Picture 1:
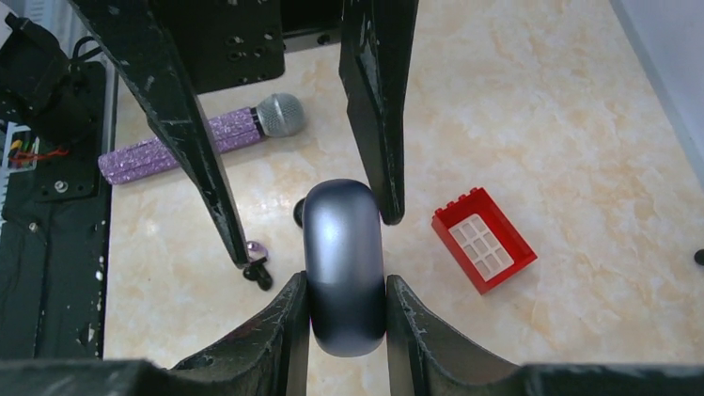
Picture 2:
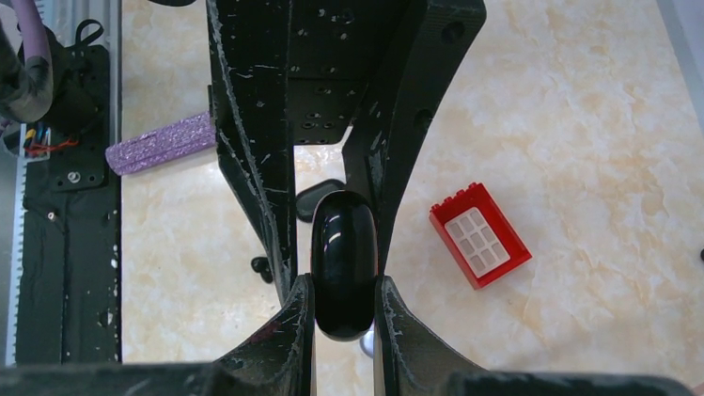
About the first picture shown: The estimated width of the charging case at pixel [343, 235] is 26 millimetres.
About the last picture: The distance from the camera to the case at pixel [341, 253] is 132 millimetres.
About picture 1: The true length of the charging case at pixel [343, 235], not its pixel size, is 62 millimetres.
